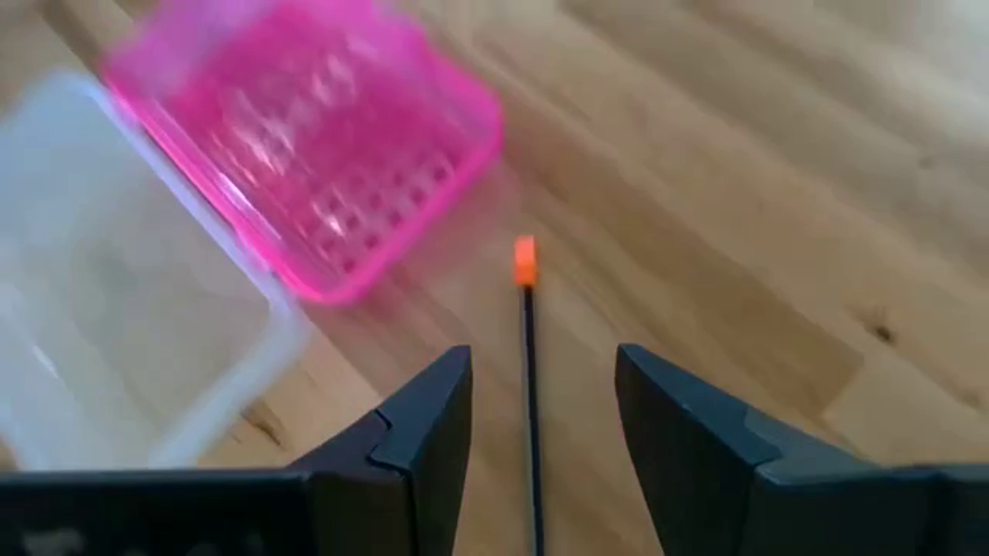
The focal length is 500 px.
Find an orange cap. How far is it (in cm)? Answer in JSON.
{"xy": [527, 271], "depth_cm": 24.6}
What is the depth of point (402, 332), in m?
0.249
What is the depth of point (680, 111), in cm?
26.1
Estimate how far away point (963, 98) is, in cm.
24.4
